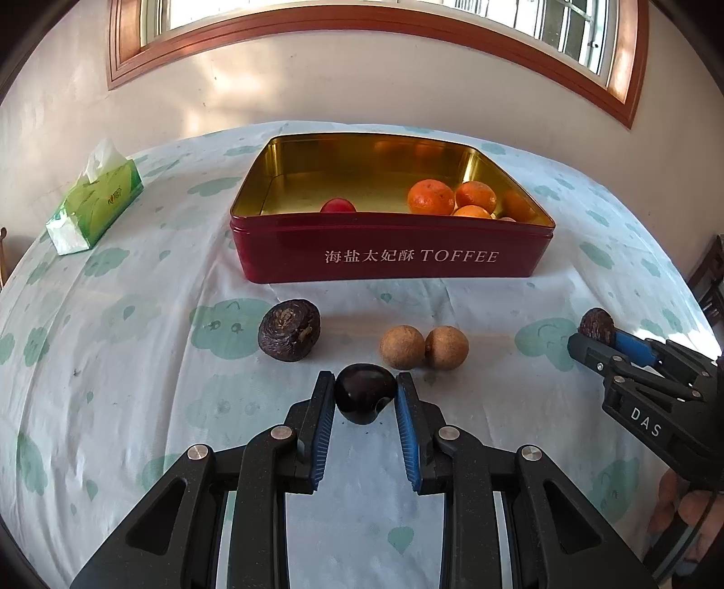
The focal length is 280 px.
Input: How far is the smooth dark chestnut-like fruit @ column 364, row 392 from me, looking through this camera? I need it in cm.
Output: 10.9 centimeters
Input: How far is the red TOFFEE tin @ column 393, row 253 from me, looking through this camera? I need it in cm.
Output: 17.3 centimeters
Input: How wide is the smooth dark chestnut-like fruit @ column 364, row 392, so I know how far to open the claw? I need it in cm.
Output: 2.4 centimeters
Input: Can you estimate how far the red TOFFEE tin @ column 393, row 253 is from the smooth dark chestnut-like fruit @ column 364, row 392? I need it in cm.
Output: 9.5 centimeters
